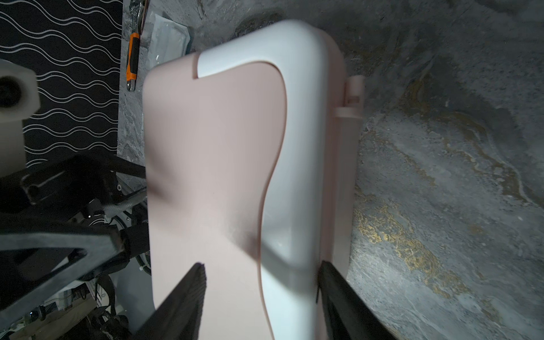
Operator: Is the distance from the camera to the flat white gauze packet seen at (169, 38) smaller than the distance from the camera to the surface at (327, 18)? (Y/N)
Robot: N.
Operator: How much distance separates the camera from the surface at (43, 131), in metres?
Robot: 0.472 metres.
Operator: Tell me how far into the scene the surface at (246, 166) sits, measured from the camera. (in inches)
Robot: 3.9 inches.
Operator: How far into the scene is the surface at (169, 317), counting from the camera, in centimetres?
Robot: 6.3 centimetres.
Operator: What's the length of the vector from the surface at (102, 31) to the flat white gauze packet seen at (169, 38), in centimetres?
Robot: 29.0 centimetres.
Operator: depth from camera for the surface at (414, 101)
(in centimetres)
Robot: 18.2 centimetres.
